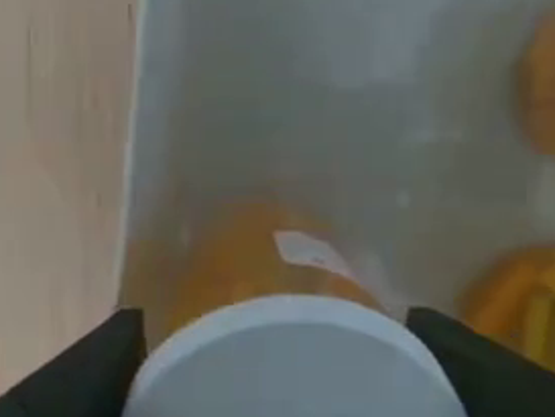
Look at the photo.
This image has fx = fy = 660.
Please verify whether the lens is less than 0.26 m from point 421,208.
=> yes
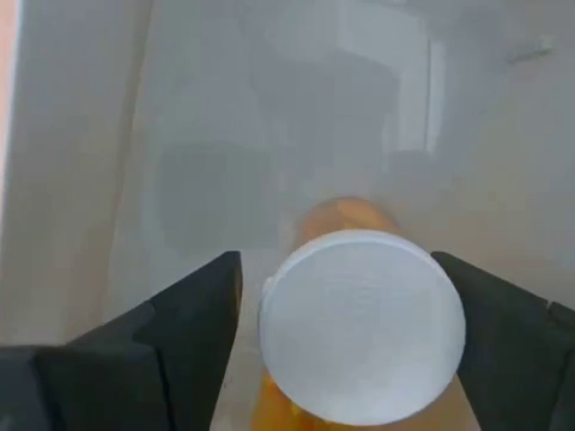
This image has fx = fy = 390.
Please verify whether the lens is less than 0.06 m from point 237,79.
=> no
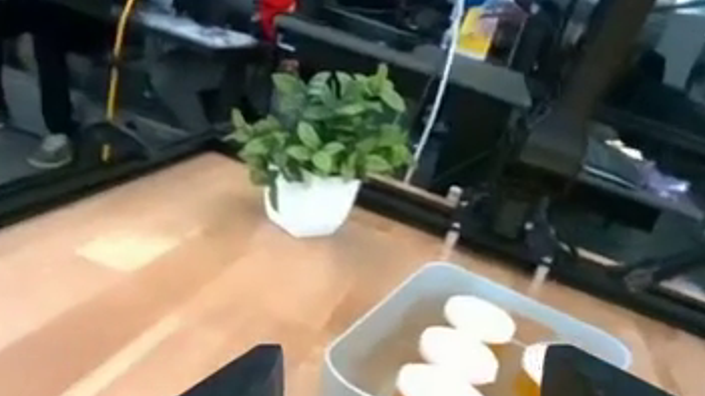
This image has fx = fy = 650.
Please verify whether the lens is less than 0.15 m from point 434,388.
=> no
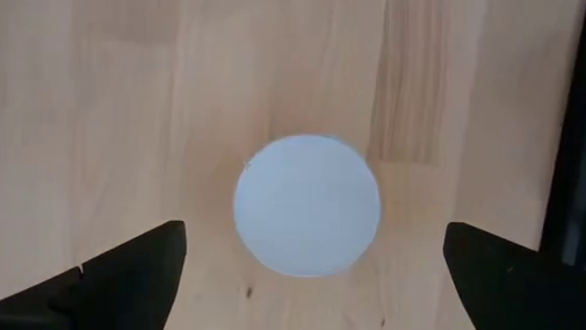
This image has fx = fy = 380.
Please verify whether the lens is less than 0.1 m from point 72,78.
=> no
